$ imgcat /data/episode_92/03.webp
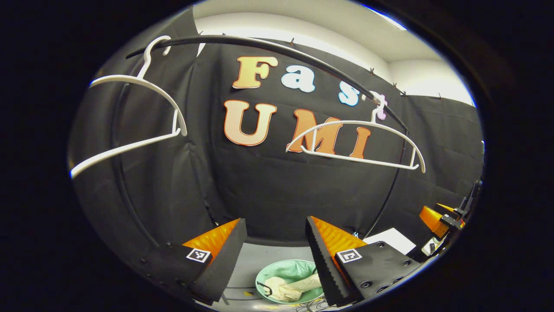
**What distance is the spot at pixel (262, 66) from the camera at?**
72.5 cm.

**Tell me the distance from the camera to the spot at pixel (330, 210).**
102.0 cm.

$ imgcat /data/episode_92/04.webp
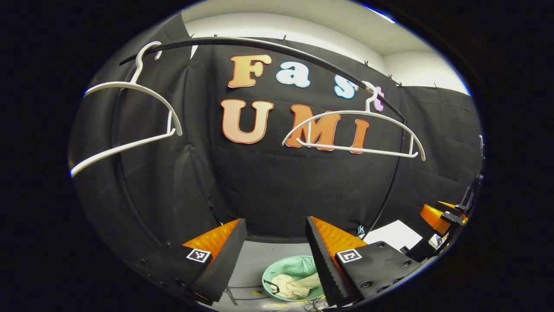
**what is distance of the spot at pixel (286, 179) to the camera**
94.6 cm.

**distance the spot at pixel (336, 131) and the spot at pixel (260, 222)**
100.2 cm.

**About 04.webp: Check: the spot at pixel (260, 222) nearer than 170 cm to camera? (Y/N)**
Y.

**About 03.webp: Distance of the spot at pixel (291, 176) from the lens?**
93.1 cm.

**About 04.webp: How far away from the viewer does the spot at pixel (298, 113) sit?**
82.6 cm.

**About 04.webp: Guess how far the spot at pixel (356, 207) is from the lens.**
103.2 cm.

